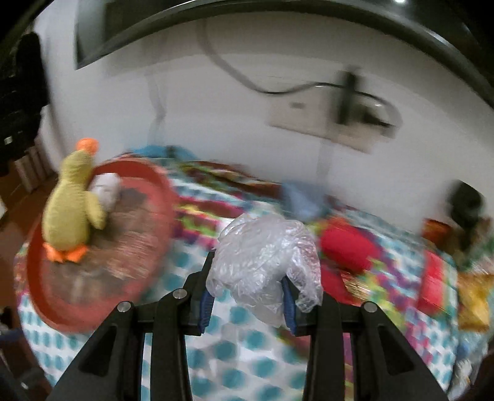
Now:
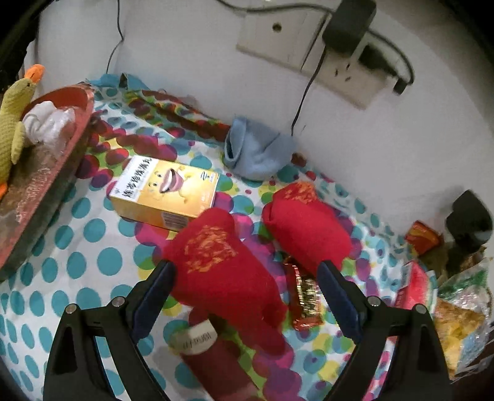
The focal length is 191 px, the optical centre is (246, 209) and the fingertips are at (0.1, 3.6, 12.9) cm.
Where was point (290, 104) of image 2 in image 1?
[315, 160]
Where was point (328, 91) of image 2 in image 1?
[341, 146]
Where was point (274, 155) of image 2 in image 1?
[314, 201]
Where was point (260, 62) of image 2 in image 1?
[289, 132]
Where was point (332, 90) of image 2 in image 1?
[344, 145]
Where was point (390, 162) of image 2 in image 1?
[394, 184]
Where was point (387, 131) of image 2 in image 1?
[387, 163]
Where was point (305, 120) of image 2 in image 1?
[328, 169]
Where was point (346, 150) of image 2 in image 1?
[361, 184]
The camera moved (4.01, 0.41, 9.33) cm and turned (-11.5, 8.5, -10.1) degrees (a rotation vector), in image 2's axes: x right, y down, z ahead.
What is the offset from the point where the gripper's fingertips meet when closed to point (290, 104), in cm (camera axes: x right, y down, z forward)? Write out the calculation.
Same point in image 1: (315, 160)
Lens distortion: too large to triangulate
Depth ≈ 20.3 cm
Right of the camera ≈ 5.3 cm
Down from the camera ≈ -12.8 cm
Offset = (right, down, depth) − fingertips = (5.3, -12.8, 20.3) − (0.1, 3.6, 12.9) = (5.2, -16.4, 7.4) cm
Is that point where the fingertips would close? no
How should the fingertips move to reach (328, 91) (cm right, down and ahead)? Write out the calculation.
Same point in image 1: (341, 146)
Lens distortion: too large to triangulate
Depth ≈ 17.0 cm
Right of the camera ≈ 9.3 cm
Down from the camera ≈ -13.4 cm
Offset = (right, down, depth) − fingertips = (9.3, -13.4, 17.0) − (0.1, 3.6, 12.9) = (9.2, -17.0, 4.1) cm
Is that point where the fingertips would close? no
